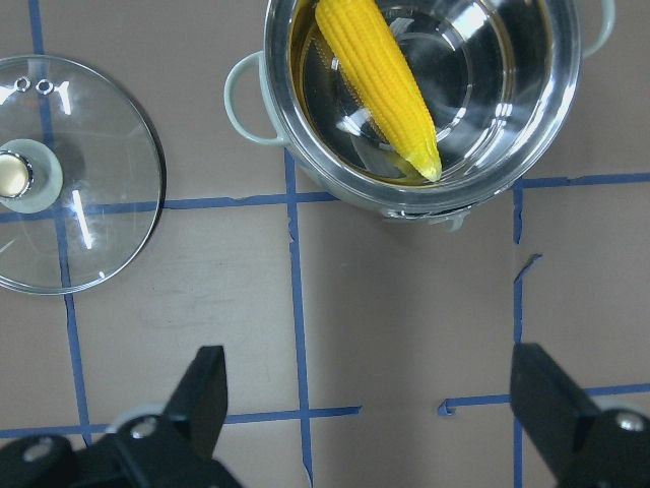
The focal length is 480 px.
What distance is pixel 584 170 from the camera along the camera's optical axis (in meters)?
0.507

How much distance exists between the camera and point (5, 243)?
48.8 cm

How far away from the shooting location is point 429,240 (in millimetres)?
509

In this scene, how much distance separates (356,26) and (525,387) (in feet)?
1.114

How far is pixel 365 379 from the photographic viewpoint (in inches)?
20.66

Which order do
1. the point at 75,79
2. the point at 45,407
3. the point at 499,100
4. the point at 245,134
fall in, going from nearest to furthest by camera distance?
the point at 245,134
the point at 499,100
the point at 75,79
the point at 45,407

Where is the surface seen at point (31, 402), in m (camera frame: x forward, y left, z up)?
(0.511, 0.326, -0.173)

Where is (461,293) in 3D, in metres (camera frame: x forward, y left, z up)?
(0.518, -0.140, -0.055)

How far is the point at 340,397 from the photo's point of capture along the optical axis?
1.726ft

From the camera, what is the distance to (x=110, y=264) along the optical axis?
496 millimetres

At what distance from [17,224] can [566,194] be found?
1.889ft

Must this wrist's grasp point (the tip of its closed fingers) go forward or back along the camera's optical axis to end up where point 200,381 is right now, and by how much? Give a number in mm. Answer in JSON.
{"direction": "back", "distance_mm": 39}

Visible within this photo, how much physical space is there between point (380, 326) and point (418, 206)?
0.194m

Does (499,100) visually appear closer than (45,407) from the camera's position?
Yes

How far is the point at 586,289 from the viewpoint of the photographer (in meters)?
0.524

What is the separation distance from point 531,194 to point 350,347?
0.254 meters

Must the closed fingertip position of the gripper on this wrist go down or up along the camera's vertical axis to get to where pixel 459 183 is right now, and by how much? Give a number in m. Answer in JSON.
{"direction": "up", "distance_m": 0.085}

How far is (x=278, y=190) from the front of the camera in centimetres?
49.6

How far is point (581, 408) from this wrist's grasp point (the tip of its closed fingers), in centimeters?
6.8

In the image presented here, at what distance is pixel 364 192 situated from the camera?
364mm

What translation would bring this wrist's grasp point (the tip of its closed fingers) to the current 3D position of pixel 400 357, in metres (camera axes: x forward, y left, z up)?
(0.365, -0.063, -0.088)

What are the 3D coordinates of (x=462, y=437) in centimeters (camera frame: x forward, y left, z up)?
(53.8, -14.7, -22.1)

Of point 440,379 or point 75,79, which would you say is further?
point 440,379

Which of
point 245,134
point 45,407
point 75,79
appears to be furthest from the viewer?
point 45,407

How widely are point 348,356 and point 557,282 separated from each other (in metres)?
0.243

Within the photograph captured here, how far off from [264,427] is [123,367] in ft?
0.546

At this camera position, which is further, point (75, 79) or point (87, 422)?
point (87, 422)
